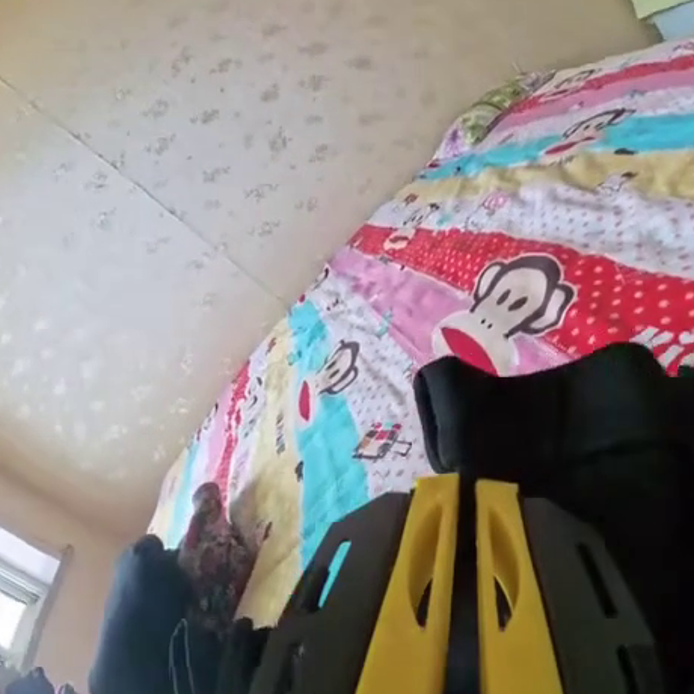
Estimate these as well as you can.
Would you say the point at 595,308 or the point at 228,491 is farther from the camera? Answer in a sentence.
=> In terms of distance to the camera, between the point at 595,308 and the point at 228,491 the larger belongs to the point at 228,491.
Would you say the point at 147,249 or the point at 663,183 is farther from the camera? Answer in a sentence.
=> In terms of distance to the camera, between the point at 147,249 and the point at 663,183 the larger belongs to the point at 147,249.
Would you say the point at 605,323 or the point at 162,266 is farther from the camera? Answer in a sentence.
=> In terms of distance to the camera, between the point at 605,323 and the point at 162,266 the larger belongs to the point at 162,266.
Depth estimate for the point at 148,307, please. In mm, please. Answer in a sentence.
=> The distance between the lens and the point at 148,307 is 1710 mm.
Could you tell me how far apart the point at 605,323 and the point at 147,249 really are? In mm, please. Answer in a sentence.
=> A string stretched from the point at 605,323 to the point at 147,249 would measure 1706 mm.
